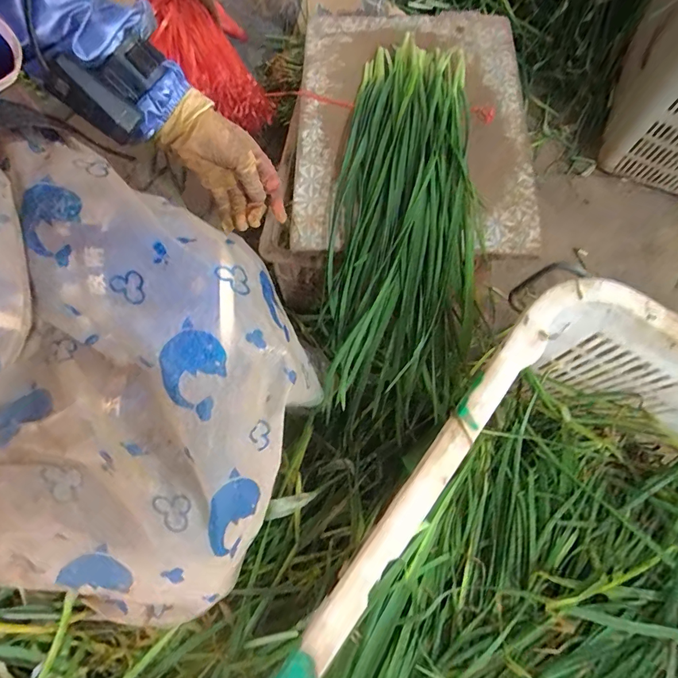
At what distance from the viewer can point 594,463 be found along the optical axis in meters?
0.511

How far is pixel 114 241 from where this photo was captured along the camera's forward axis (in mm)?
291

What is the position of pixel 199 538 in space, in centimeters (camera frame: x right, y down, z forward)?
(-9.3, 13.3, 27.5)

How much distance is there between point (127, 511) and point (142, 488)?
16 mm

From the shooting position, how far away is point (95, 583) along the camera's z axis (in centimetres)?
26.8

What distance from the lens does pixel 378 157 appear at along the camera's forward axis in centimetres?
52.3

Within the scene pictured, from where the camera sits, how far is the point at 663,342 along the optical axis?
0.380 m

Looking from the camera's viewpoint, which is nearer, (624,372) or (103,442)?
(103,442)

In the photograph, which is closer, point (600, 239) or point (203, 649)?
point (203, 649)

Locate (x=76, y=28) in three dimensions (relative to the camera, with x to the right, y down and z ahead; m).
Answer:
(-0.211, -0.250, 0.330)

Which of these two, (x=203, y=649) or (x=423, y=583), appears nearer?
(x=203, y=649)

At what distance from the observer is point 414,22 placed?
62.2cm

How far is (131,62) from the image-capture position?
35.7cm

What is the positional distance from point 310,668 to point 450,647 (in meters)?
0.237

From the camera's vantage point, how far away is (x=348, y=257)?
1.615 feet

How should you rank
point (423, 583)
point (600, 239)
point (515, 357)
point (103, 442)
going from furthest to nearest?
1. point (600, 239)
2. point (423, 583)
3. point (515, 357)
4. point (103, 442)

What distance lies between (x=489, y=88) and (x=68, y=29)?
51.7 centimetres

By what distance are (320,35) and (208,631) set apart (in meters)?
0.787

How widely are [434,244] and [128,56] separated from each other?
34.5 centimetres

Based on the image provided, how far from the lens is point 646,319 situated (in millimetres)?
374

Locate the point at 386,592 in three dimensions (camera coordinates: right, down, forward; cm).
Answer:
(4.9, 26.2, 42.4)

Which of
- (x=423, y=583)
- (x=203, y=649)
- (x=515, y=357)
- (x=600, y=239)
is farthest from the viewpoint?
(x=600, y=239)

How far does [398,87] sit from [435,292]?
290 mm
